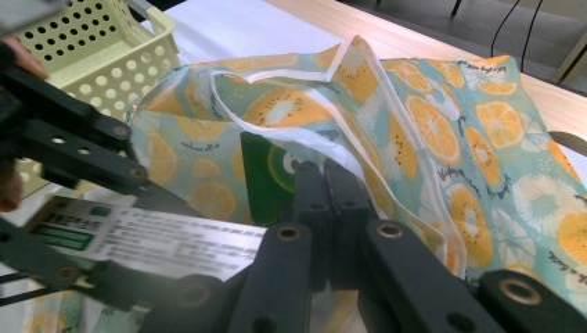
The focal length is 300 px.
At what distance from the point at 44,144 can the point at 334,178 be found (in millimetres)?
117

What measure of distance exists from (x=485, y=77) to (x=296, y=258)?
31.4cm

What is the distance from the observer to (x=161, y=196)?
14.1 cm

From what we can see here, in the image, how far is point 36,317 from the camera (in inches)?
8.56

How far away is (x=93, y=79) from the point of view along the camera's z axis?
26.0 cm

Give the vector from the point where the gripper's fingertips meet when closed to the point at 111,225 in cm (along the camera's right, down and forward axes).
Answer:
(-9.1, 1.8, 2.2)

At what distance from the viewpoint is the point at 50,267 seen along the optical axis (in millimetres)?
107

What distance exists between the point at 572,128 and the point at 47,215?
1.359ft

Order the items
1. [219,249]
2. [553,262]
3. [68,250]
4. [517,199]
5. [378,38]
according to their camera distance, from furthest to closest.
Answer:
[378,38] → [517,199] → [553,262] → [68,250] → [219,249]

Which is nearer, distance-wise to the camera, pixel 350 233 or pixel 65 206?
pixel 350 233

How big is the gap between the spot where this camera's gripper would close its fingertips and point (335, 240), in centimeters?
3.4

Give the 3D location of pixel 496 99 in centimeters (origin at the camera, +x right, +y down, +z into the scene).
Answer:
(18.8, -6.3, 27.5)

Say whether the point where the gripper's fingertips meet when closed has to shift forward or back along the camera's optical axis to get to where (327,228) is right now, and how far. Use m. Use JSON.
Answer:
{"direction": "back", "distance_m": 0.033}

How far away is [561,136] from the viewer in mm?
283

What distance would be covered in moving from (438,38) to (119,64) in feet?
5.036

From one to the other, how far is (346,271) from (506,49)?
1.643 meters

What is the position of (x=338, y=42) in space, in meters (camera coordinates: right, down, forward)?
(0.058, -0.158, 0.379)

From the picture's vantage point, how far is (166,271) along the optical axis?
0.118 m

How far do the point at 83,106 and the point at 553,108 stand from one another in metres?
0.398

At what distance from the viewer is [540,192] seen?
223mm

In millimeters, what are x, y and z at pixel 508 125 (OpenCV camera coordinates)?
(187, -36, 257)

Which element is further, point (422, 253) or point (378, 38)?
point (378, 38)

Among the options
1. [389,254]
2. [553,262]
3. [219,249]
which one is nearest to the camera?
[389,254]

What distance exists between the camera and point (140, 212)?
134 millimetres

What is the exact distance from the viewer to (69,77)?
0.397m

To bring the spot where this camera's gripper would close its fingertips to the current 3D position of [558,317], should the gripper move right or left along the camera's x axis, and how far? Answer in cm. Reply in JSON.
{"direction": "right", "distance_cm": 3.4}

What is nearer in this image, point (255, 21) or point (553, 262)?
point (553, 262)
